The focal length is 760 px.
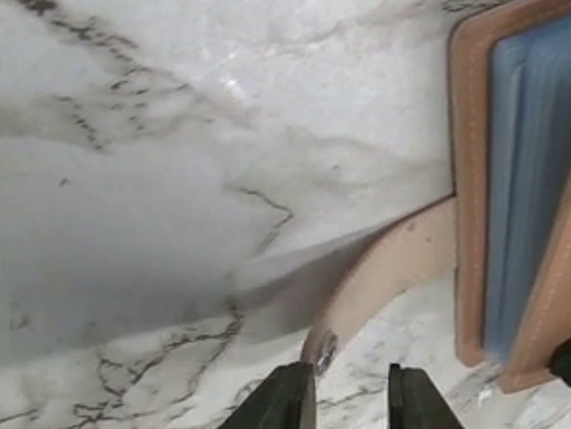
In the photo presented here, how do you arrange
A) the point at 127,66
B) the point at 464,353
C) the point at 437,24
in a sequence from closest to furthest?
the point at 127,66 → the point at 437,24 → the point at 464,353

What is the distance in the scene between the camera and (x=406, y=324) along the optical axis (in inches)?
7.58

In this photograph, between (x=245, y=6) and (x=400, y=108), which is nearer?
(x=245, y=6)

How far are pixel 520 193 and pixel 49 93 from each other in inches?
3.83

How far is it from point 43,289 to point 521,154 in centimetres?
9.8

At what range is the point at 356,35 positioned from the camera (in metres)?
0.143

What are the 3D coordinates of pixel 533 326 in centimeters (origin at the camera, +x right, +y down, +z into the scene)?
(5.7, 2.6, 16.8)

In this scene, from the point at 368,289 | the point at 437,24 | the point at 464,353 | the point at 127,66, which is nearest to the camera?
the point at 127,66

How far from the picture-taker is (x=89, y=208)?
137 mm

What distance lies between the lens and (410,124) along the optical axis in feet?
0.522

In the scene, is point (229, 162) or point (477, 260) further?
point (477, 260)

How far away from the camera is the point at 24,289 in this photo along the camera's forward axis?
0.457 ft

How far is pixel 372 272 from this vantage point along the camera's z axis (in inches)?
6.85

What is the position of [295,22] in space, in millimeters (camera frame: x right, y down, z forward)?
(2, -33, 136)

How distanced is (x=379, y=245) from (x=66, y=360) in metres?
0.070

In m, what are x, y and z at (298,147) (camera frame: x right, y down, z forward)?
(0.003, -0.013, 0.150)

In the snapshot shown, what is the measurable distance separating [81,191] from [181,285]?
30mm

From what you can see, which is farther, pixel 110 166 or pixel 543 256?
pixel 543 256

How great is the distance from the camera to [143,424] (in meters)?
0.169

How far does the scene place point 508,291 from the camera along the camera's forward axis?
183 millimetres

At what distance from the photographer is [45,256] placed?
0.138 meters

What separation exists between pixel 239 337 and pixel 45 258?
48 millimetres

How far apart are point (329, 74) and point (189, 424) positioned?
86mm
